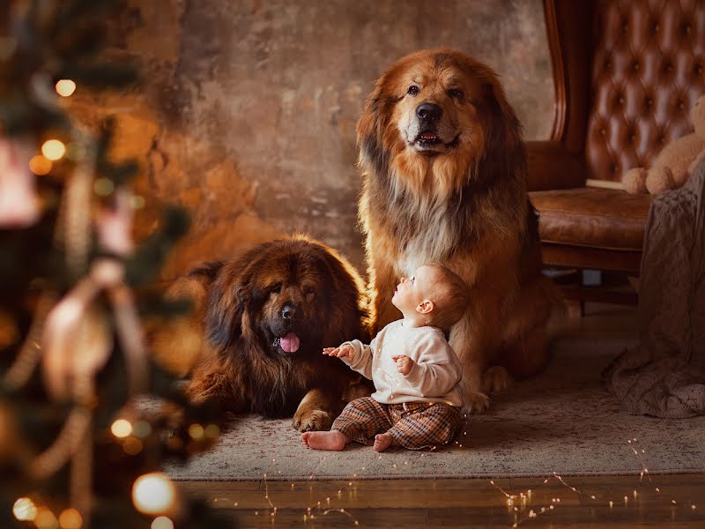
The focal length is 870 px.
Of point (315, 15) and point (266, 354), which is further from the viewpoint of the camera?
point (315, 15)

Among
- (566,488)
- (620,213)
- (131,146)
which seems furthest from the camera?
(131,146)

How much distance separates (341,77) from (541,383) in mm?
2504

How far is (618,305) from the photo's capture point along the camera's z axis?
4428 mm

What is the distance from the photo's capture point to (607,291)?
4.03 meters

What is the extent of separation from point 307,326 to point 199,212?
2634 millimetres

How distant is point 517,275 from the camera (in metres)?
3.01

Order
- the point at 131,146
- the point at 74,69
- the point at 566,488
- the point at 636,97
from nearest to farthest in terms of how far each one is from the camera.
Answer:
1. the point at 74,69
2. the point at 566,488
3. the point at 636,97
4. the point at 131,146

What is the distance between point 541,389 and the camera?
3.07 meters

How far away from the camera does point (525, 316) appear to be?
309cm

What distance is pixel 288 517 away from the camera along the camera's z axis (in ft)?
6.35

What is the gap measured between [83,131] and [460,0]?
13.7ft

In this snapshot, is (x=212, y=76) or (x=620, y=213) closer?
(x=620, y=213)

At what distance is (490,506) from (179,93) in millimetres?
3674

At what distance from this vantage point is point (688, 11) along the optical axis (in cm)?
393

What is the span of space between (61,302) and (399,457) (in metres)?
1.50

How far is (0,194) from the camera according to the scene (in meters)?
1.01

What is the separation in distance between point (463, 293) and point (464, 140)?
63 cm

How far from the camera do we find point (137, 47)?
4.97 metres

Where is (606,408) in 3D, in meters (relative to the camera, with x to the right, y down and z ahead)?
(0.83, 0.47, 2.82)

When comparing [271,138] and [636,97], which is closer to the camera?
[636,97]

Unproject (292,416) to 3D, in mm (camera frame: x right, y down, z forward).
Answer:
(-191, 480, 2752)

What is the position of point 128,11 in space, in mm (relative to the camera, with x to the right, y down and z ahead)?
(-1267, -1431, 4931)
